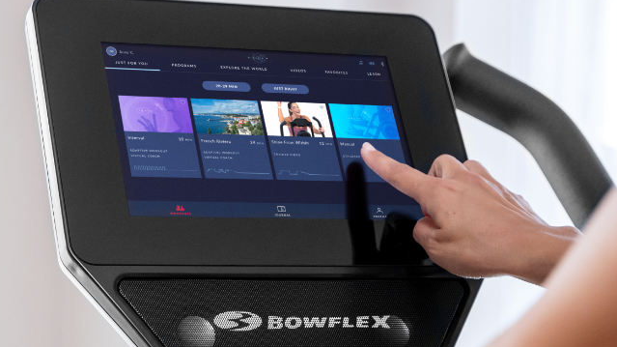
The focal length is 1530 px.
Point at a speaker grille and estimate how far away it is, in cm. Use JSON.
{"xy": [295, 321], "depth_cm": 110.4}
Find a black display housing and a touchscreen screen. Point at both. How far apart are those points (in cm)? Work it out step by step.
Black display housing: pixel (232, 241), depth ≈ 109.8 cm
Touchscreen screen: pixel (253, 132), depth ≈ 112.7 cm
Gap across the image ≈ 8.2 cm
Depth gap = 112.7 − 109.8 = 2.9 cm
Total distance = √(gap across the image² + depth gap²) = √(8.2² + 2.9²) = 8.7 cm
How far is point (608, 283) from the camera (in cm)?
66.7
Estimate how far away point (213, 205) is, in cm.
110.3
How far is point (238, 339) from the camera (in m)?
1.087
